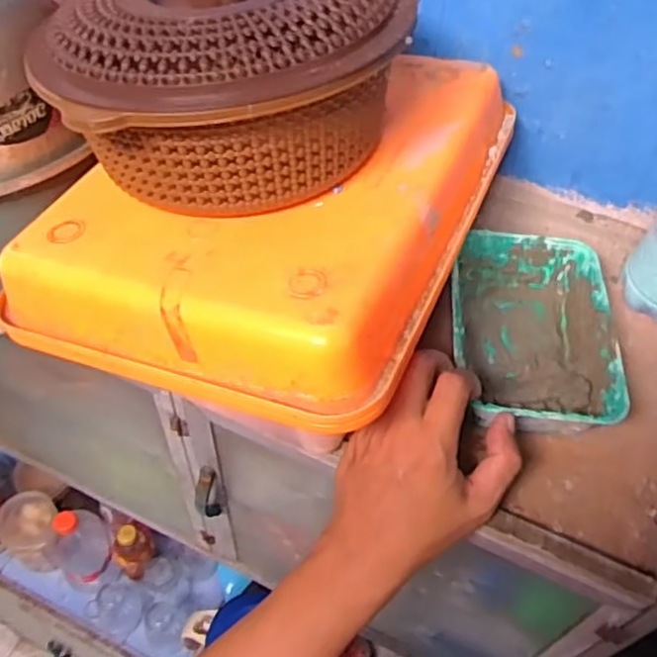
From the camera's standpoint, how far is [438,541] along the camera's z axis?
408 millimetres

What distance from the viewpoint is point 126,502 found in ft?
2.530

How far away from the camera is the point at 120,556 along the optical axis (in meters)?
1.086

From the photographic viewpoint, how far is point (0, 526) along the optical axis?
3.598 feet

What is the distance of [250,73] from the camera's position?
0.344m

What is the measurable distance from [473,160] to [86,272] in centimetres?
27.7

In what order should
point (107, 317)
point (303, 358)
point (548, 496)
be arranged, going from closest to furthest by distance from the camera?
point (303, 358) → point (107, 317) → point (548, 496)

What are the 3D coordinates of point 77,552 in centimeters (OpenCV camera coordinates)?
(-41.2, 36.8, 112.4)

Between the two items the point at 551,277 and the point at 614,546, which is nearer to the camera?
the point at 614,546

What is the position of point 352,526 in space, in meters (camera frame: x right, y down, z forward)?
(0.015, 0.121, 0.417)

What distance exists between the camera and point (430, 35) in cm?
55.6

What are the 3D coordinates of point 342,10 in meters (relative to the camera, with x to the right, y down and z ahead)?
(0.008, -0.171, 0.367)

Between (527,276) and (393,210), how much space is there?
0.196m

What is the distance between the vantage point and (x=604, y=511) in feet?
1.496

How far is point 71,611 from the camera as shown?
1.129m

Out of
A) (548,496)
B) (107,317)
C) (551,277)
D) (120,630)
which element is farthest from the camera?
(120,630)

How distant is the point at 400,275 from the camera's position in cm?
38.8

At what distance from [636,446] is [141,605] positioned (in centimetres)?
89.4

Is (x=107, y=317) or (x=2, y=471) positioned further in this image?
(x=2, y=471)

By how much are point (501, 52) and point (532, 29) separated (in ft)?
0.100

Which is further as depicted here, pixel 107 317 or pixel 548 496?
pixel 548 496

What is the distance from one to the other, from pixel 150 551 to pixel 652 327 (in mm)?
843

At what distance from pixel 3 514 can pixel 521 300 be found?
0.916 meters
